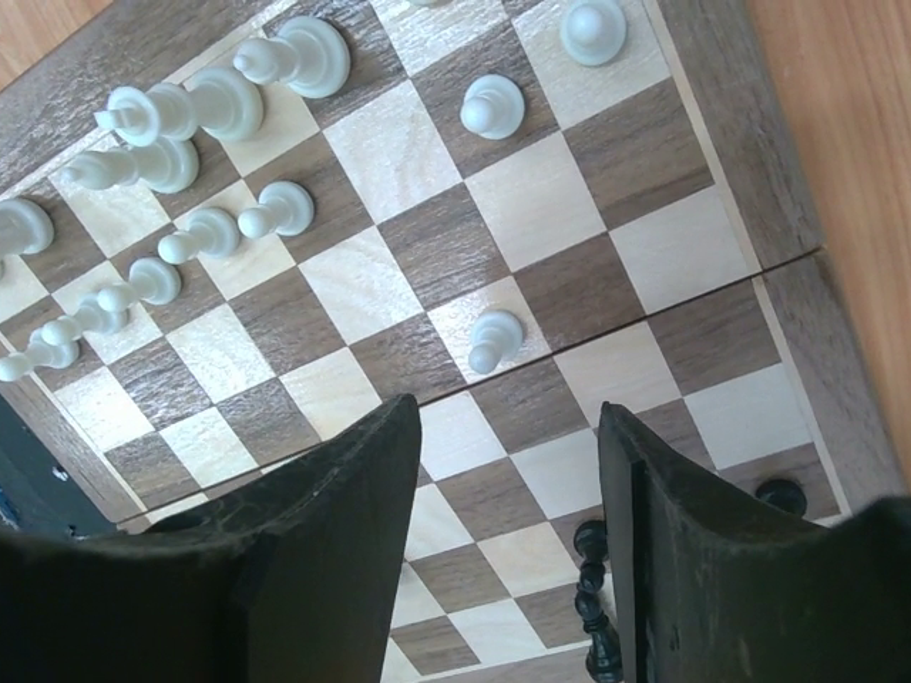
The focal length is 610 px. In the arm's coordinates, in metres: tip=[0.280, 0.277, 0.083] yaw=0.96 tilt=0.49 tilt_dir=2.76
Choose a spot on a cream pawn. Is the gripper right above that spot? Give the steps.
Cream pawn: at (496, 340)
Where the gripper would land: (529, 343)
Gap right in the image: about -0.011 m
Gap up in the image: about 0.001 m
Image right, in the arm's axes = (cos(yaw), sin(yaw)) = (cos(0.96), sin(0.96)) = (0.574, 0.819)
Image up, in the arm's axes = (-sin(yaw), cos(yaw)) = (-0.819, 0.574)
Move = gap right * image right + gap up * image up = -0.011 * (0.574, 0.819) + 0.001 * (-0.819, 0.574) = (-0.007, -0.008) m
Goal = tip + move = (0.280, 0.277) + (-0.007, -0.008) = (0.273, 0.269) m
Length of the move = sqrt((-0.007)^2 + (-0.008)^2) = 0.011 m
Lined up (within 0.02 m)? 0.011 < 0.02, so yes
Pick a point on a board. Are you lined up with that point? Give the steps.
Board: at (730, 128)
Where the gripper would land: (529, 343)
Gap right in the image: about 0.053 m
Gap up in the image: about 0.063 m
Image right, in the arm's axes = (cos(yaw), sin(yaw)) = (cos(0.96), sin(0.96)) = (0.574, 0.819)
Image up, in the arm's axes = (-sin(yaw), cos(yaw)) = (-0.819, 0.574)
Move = gap right * image right + gap up * image up = 0.053 * (0.574, 0.819) + 0.063 * (-0.819, 0.574) = (-0.021, 0.080) m
Goal = tip + move = (0.280, 0.277) + (-0.021, 0.080) = (0.259, 0.357) m
Length of the move = sqrt((-0.021)^2 + 0.080^2) = 0.083 m
Lined up (within 0.02 m)? 0.083 >= 0.02, so no
